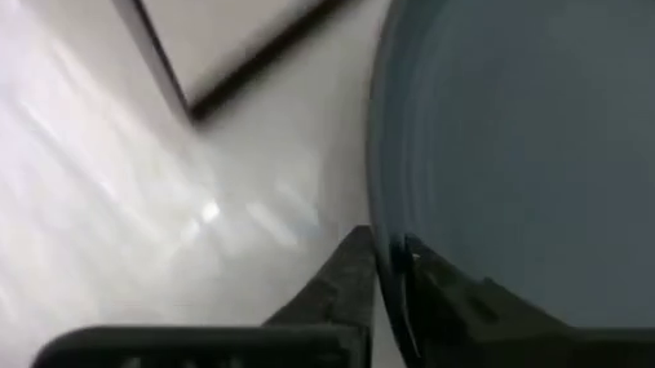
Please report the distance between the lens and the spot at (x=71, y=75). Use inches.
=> 4.9
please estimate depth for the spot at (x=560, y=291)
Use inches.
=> 5.4
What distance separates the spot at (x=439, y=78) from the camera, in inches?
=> 5.2
